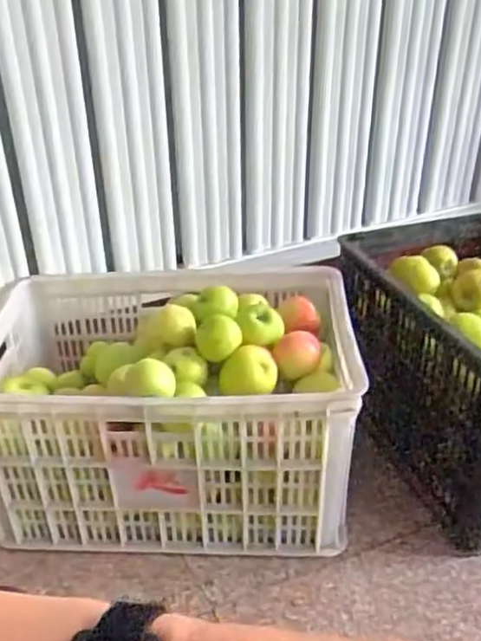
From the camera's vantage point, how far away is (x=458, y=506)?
3.130ft

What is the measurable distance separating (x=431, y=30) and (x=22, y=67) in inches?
30.81

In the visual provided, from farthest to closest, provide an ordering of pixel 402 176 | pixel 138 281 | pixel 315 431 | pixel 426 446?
1. pixel 402 176
2. pixel 138 281
3. pixel 426 446
4. pixel 315 431

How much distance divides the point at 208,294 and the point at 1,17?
671 mm

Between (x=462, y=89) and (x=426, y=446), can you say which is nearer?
(x=426, y=446)

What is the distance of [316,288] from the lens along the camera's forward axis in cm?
110.1

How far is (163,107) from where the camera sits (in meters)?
1.48

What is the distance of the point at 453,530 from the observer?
3.142ft

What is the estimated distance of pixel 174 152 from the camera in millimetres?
1579

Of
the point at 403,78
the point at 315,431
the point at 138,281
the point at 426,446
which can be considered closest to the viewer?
the point at 315,431

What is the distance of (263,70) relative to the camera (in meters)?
1.36

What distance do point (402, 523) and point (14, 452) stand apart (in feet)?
1.89

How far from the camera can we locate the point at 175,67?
136.6 centimetres

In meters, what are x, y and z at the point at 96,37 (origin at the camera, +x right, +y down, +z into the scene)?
(-0.271, -0.516, 1.303)

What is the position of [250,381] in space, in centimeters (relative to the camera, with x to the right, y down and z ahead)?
(1.1, 8.2, 88.6)

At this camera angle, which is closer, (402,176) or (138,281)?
(138,281)

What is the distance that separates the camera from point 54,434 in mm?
858

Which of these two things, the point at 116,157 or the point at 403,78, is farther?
the point at 116,157

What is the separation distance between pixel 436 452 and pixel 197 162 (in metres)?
0.90

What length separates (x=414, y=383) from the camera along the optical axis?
1.01 meters

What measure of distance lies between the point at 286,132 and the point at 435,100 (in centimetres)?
30.6

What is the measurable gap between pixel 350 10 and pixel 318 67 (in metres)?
0.11

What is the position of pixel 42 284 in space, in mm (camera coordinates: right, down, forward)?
(-336, -59, 1124)
